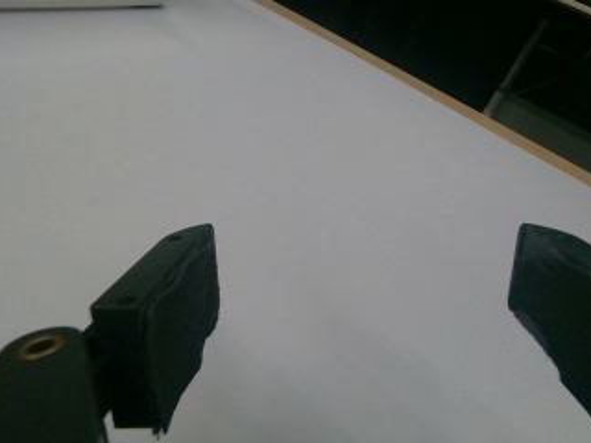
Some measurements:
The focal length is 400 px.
[request] Of the spot at pixel <220, 239> and the spot at pixel <349, 109>, is the latter farther from the camera?
[reply] yep
[request] Say whether the spot at pixel <530, 189> sits closer to the lens than the spot at pixel <403, 294> does.
[reply] nope
[request] what is distance of the spot at pixel <353, 311> to the camera
Spell it out.
[reply] nineteen centimetres
[request] Work out how far the spot at pixel <390, 45> is from the camera's viewpoint. Spell it out.
[reply] one hundred sixty-five centimetres
